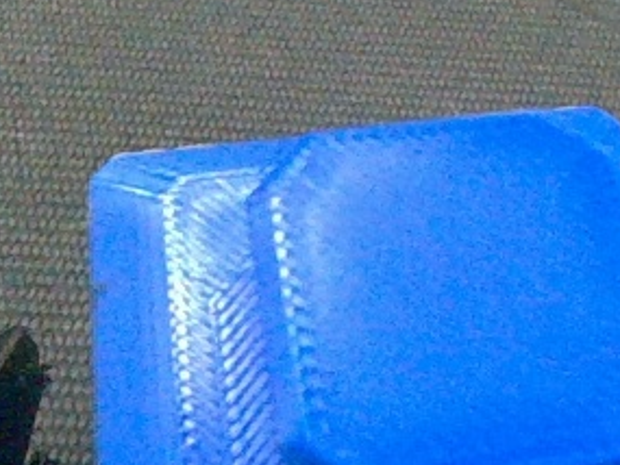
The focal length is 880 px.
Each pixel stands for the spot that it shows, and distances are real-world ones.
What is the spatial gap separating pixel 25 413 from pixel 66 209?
57 millimetres

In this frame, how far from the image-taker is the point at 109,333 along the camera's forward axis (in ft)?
0.24

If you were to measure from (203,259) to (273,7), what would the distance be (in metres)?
0.11

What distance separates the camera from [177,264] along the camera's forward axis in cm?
7.4

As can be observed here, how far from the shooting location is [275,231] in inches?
2.52

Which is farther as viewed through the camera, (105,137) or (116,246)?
(105,137)

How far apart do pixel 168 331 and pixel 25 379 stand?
0.03m

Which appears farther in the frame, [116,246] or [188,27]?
[188,27]

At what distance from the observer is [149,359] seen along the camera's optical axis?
7.0cm

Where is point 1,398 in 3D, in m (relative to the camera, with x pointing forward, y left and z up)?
(0.090, 0.031, -0.016)

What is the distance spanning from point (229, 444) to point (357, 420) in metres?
0.01

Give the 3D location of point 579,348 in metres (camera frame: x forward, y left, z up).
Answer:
(0.060, -0.018, -0.008)

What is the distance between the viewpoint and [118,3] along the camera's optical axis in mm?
170

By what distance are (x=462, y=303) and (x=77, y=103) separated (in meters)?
0.11

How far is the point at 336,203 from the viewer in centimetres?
6.7

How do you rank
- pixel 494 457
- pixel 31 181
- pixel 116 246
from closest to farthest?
1. pixel 494 457
2. pixel 116 246
3. pixel 31 181

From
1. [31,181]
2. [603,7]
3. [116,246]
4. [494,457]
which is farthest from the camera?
[603,7]

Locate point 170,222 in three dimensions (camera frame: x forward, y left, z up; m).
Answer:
(0.076, 0.012, 0.001)

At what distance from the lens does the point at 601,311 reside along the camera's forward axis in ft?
0.20

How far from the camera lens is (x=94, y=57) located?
16.3 centimetres

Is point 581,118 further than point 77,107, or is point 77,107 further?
point 77,107

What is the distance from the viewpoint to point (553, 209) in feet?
0.22

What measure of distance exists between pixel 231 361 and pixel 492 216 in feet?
0.07
